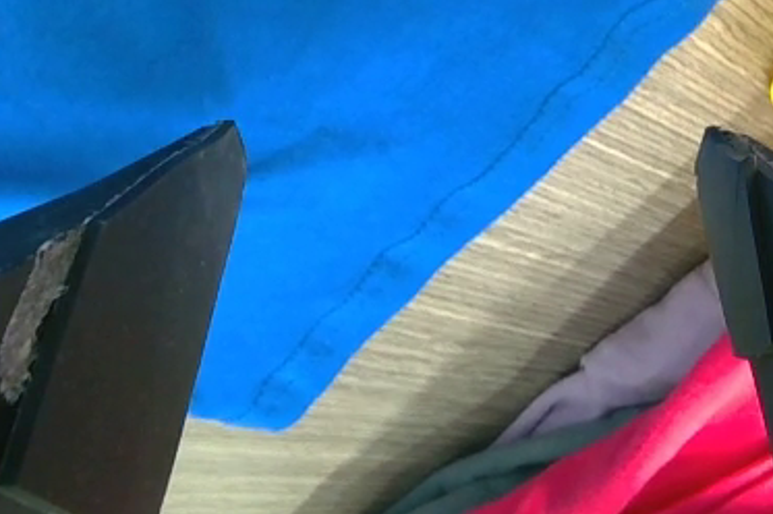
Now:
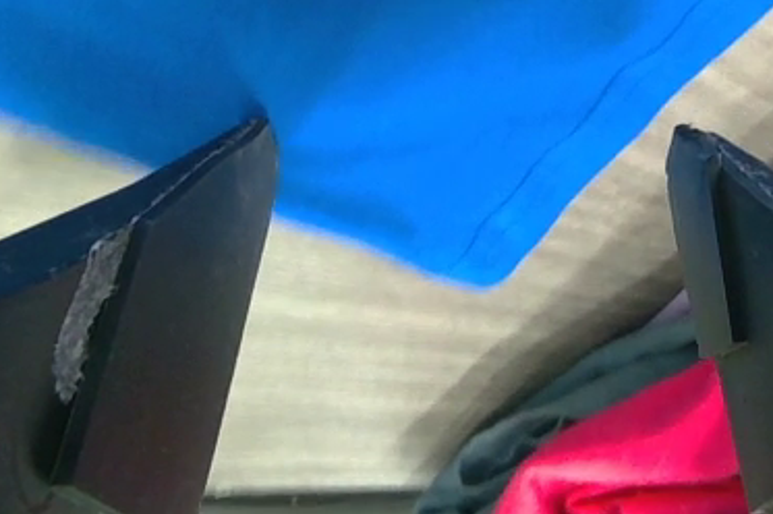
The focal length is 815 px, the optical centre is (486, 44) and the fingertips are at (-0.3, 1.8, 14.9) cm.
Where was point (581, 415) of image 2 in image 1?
out of view
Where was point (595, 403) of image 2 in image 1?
out of view
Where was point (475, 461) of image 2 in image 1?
out of view
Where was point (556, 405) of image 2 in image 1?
out of view
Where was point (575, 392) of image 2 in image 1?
[418, 510]
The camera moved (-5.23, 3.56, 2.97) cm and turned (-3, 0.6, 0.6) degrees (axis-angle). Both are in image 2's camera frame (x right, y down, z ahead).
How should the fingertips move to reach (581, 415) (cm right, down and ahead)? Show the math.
Match in image 1: out of view, so can't triangulate
Depth ≈ 23.8 cm
Right of the camera = (x - centre x) · depth / focal length = (581 - 486) · 23.8 / 815 = 2.8 cm
Down from the camera = (y - centre y) · depth / focal length = (415 - 44) · 23.8 / 815 = 10.8 cm
From the fingertips = (right, down, depth) - fingertips = (2.8, 10.8, 23.8) - (-0.3, 1.8, 14.9) = (3.1, 9.0, 8.9) cm
Between the fingers? no
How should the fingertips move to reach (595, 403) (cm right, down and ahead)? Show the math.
Match in image 1: out of view, so can't triangulate
Depth ≈ 24.2 cm
Right of the camera = (x - centre x) · depth / focal length = (595 - 486) · 24.2 / 815 = 3.2 cm
Down from the camera = (y - centre y) · depth / focal length = (403 - 44) · 24.2 / 815 = 10.7 cm
From the fingertips = (right, down, depth) - fingertips = (3.2, 10.7, 24.2) - (-0.3, 1.8, 14.9) = (3.5, 8.9, 9.3) cm
Between the fingers? no
